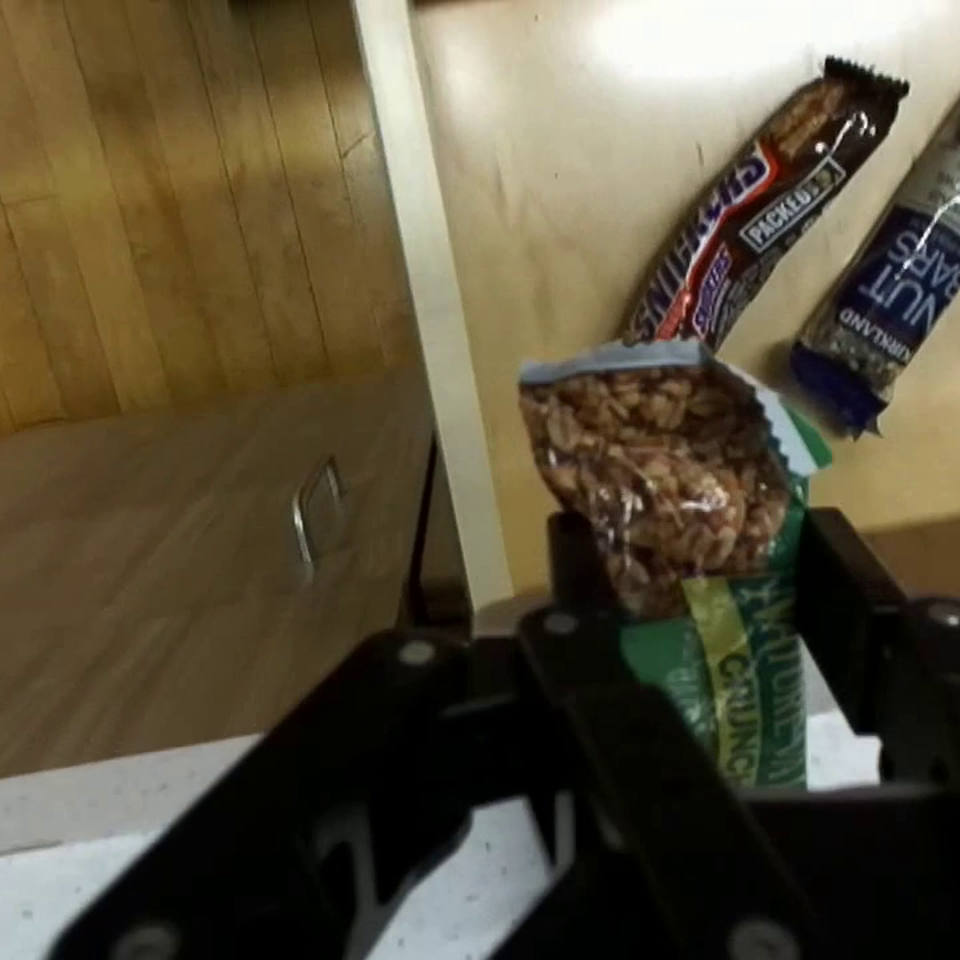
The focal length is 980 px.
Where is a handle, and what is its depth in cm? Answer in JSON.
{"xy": [299, 518], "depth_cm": 47.8}
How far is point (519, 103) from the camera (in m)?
0.332
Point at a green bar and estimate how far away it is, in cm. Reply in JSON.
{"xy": [686, 520], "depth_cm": 16.0}
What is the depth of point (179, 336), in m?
1.021
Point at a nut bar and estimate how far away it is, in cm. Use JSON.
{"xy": [959, 215], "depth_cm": 33.3}
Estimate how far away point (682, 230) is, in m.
0.344
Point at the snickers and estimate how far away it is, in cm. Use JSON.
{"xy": [759, 206], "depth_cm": 32.5}
